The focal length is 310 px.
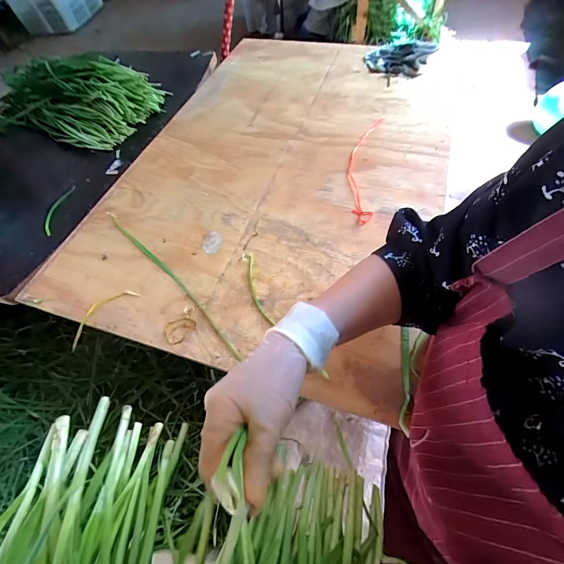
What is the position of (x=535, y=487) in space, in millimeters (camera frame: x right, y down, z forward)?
(127, 103, 150)

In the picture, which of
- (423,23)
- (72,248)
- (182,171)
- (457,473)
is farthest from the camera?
(423,23)

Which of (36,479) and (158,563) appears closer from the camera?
(36,479)

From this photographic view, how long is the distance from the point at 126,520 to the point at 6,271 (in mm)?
550

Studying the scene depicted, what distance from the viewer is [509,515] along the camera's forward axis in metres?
0.17

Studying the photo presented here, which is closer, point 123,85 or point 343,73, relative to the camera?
point 123,85

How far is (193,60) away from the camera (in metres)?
0.92

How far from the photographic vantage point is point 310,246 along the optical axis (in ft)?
1.62

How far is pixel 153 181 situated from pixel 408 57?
2.304ft

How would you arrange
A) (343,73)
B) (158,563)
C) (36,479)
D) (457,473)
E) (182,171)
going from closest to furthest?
(36,479)
(457,473)
(158,563)
(182,171)
(343,73)

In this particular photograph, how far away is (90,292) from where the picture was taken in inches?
19.26

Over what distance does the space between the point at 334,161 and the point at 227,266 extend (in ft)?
1.00

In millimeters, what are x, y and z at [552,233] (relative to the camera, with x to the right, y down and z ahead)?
(153, -28, 170)

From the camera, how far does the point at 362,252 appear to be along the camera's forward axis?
0.48 meters

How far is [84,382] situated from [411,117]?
104.9 cm

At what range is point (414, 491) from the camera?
12.43 inches

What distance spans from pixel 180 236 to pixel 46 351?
63.4 centimetres

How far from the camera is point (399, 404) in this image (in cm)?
35.7

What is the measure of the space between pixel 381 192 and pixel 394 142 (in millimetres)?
163

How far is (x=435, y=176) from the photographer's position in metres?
0.56

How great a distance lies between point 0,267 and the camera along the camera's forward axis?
55.8 cm

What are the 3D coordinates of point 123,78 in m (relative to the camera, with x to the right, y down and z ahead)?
(-0.351, -0.454, 0.698)

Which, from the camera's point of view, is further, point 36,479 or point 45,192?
point 45,192
